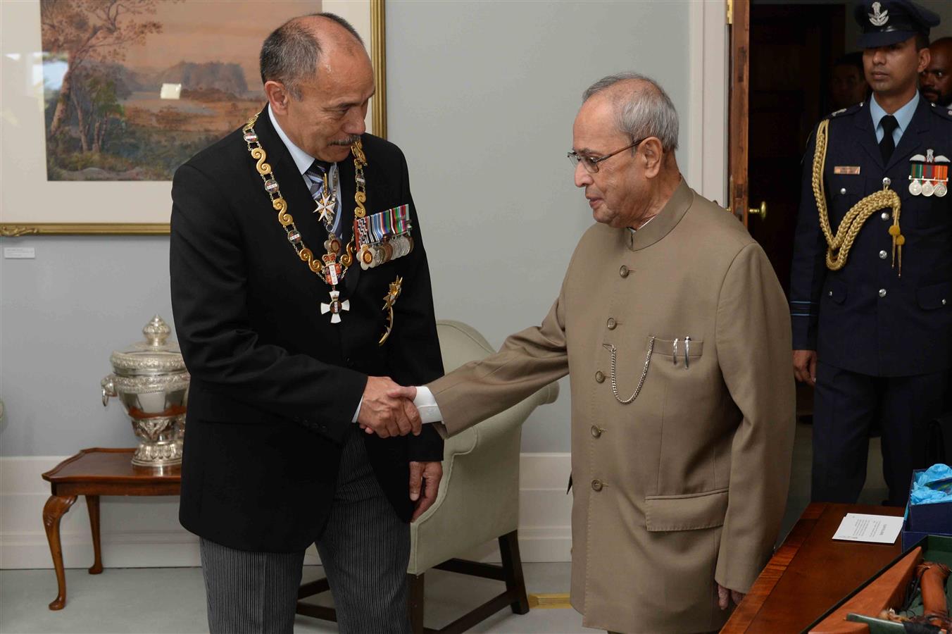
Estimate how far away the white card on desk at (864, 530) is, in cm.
198.9
